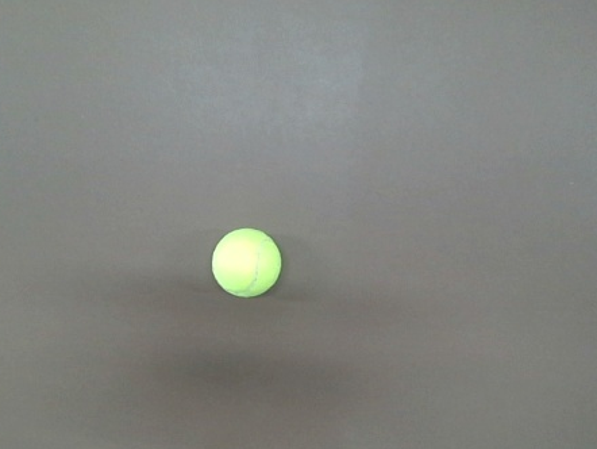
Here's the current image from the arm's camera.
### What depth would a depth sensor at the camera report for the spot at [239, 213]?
534 mm

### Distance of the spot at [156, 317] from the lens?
539 mm

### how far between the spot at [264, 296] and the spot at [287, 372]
86 mm

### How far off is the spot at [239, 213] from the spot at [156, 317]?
141 mm

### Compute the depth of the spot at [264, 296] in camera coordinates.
542 mm

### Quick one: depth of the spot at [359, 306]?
547 mm

